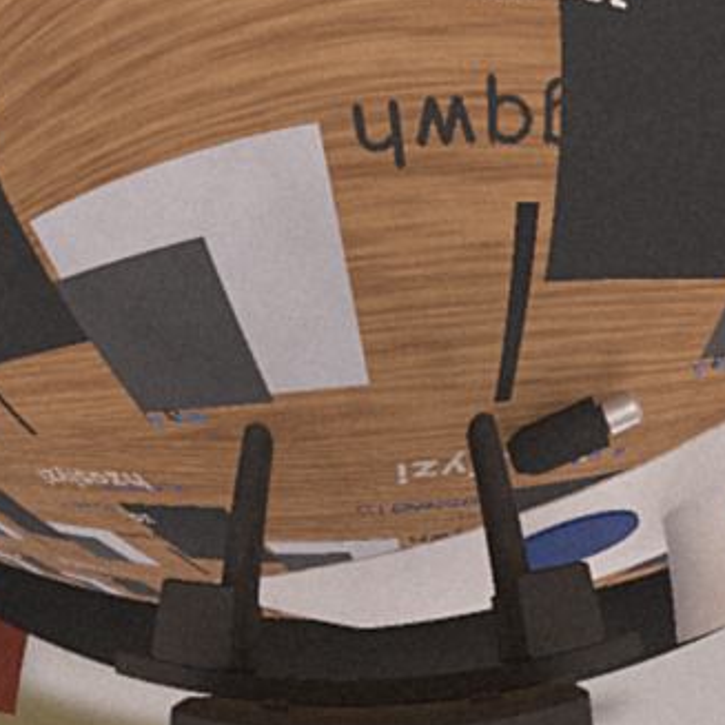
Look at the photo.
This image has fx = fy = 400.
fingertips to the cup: 0.24 metres
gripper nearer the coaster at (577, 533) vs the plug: the plug
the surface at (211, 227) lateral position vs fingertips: 0.04 metres to the left
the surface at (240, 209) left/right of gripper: left
